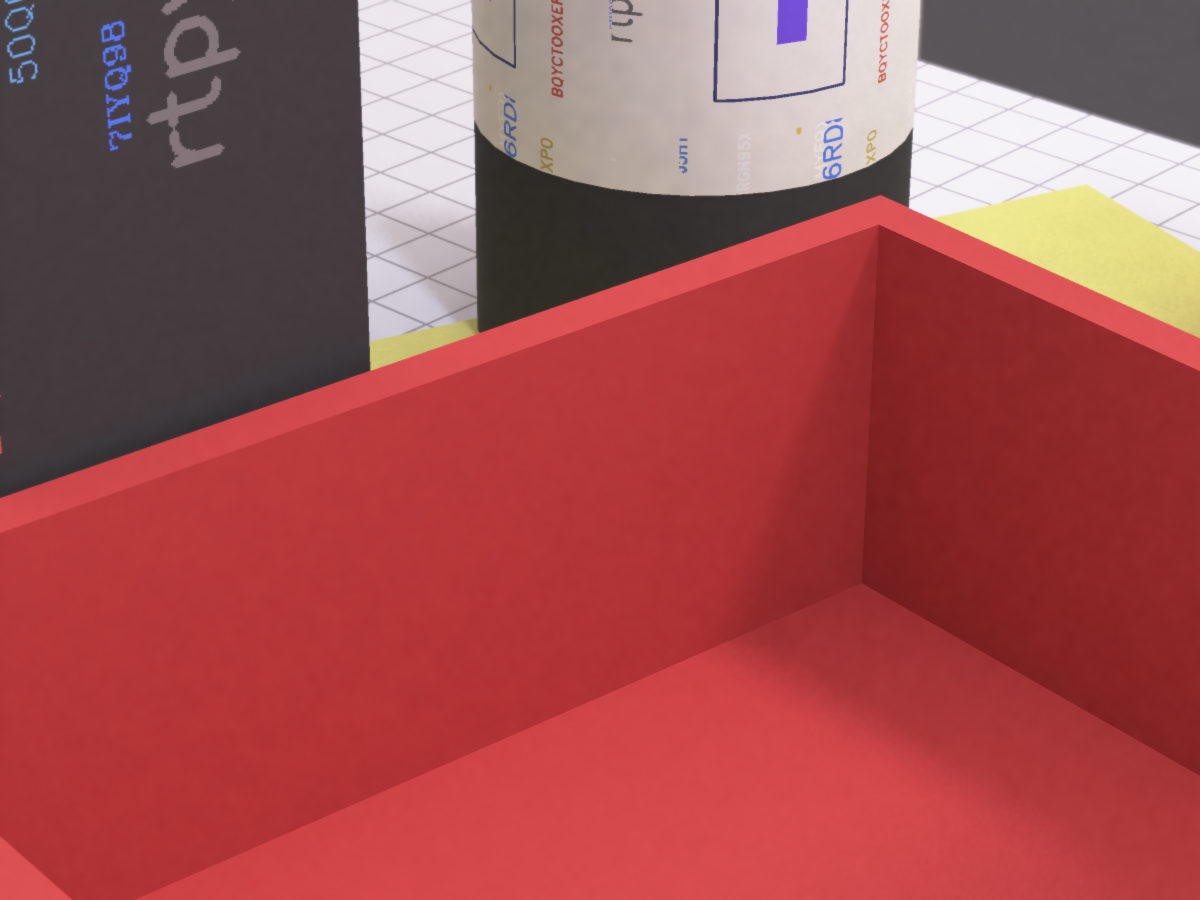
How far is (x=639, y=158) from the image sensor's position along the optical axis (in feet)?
1.702

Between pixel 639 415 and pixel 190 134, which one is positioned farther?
pixel 639 415

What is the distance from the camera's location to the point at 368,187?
2.067ft

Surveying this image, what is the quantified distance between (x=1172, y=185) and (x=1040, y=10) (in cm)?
272.4

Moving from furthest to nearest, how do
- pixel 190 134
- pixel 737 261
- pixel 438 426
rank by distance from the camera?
1. pixel 737 261
2. pixel 438 426
3. pixel 190 134

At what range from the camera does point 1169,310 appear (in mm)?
576

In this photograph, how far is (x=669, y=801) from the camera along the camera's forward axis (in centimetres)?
43.2

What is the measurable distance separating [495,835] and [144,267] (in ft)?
0.298

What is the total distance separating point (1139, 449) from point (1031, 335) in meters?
0.023

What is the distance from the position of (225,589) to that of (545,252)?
0.147 m

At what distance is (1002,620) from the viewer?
1.512 feet

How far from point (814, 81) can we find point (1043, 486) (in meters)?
0.099

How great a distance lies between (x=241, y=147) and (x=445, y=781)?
95 millimetres

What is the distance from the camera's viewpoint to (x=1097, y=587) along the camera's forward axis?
0.443 m

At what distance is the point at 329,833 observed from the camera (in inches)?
16.74

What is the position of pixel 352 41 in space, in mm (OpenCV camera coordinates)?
(-31, -51, 401)

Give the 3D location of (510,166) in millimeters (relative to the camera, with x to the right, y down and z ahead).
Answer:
(-15, -47, 536)

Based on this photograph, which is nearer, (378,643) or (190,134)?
(190,134)

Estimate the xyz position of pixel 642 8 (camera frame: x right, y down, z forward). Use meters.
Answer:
(0.007, -0.070, 0.507)

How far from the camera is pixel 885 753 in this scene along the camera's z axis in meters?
0.443

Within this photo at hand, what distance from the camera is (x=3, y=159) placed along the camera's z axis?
1.217 ft

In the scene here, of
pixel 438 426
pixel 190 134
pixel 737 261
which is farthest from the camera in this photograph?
pixel 737 261
